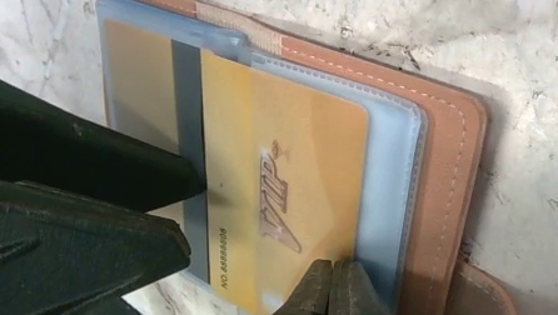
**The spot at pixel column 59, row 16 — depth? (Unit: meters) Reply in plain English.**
It's about 0.253 meters away.

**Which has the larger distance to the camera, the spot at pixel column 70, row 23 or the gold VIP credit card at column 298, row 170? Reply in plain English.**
The spot at pixel column 70, row 23 is further.

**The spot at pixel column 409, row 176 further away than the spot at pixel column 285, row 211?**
nope

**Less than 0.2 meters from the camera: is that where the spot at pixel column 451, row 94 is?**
yep

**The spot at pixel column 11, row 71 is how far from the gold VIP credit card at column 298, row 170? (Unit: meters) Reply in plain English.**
About 0.226 meters apart.

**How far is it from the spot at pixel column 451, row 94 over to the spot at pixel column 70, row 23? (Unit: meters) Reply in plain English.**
0.186 meters or so.

